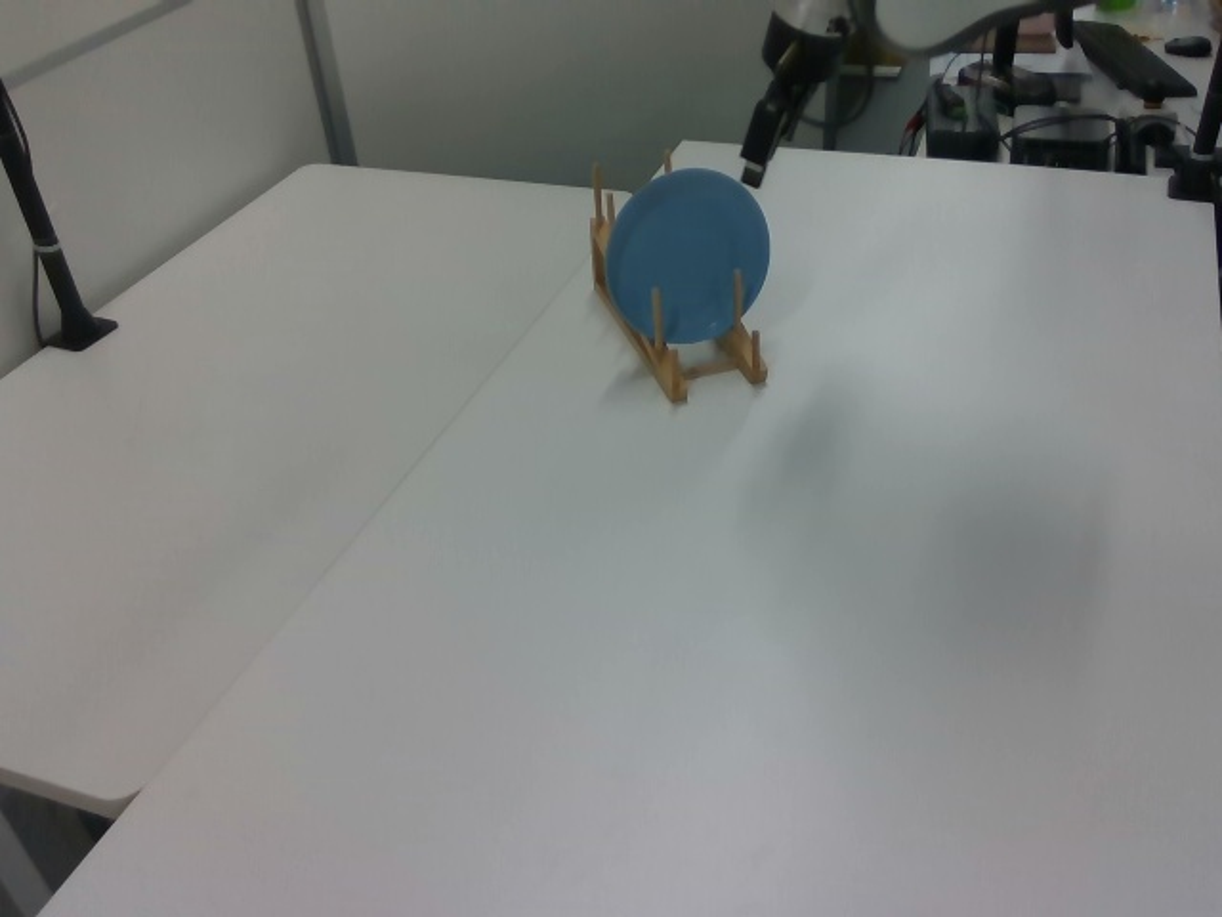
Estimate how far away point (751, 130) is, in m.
1.09
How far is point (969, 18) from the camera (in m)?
0.88
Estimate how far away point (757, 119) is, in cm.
107.5
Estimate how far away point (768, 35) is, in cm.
106.3
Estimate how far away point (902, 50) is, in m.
0.92
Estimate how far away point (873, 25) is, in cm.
91.0
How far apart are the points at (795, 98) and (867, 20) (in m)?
0.19
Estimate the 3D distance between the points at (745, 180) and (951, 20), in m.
0.30
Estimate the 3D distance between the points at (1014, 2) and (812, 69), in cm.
22.7
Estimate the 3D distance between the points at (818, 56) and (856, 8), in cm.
5.5
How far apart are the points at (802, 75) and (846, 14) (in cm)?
7.1
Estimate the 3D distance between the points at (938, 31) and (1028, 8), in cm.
6.5
